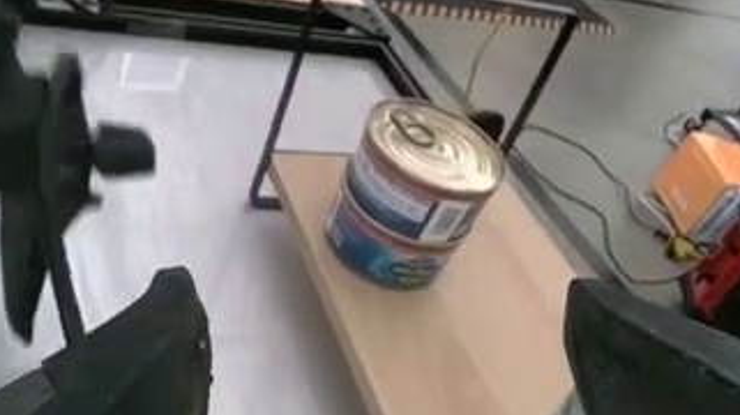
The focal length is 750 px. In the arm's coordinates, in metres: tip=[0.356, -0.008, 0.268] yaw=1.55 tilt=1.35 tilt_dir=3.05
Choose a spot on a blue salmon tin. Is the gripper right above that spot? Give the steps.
Blue salmon tin: at (397, 263)
Spot straight below the gripper: below the picture
Error right in the picture ≈ 0.088 m
Error up in the picture ≈ 0.252 m
Picture right, in the arm's axes = (cos(yaw), sin(yaw)) = (cos(1.55), sin(1.55)) = (0.021, 1.000)
Picture up, in the arm's axes = (-sin(yaw), cos(yaw)) = (-1.000, 0.021)
Move = error right * picture right + error up * picture up = 0.088 * (0.021, 1.000) + 0.252 * (-1.000, 0.021) = (-0.250, 0.093) m
Target = tip + move = (0.356, -0.008) + (-0.250, 0.093) = (0.106, 0.085) m
Distance to move = sqrt((-0.250)^2 + 0.093^2) = 0.267 m
Lined up (within 0.02 m)? 0.267 >= 0.02, so no
